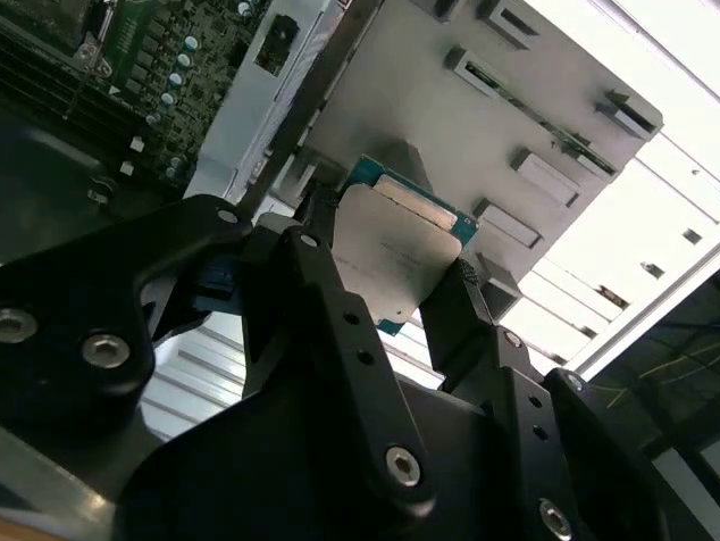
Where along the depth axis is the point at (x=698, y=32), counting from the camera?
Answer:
30.6 centimetres
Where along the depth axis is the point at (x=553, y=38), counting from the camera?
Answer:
30.3 centimetres
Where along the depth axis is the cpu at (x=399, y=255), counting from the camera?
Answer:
14.8 centimetres
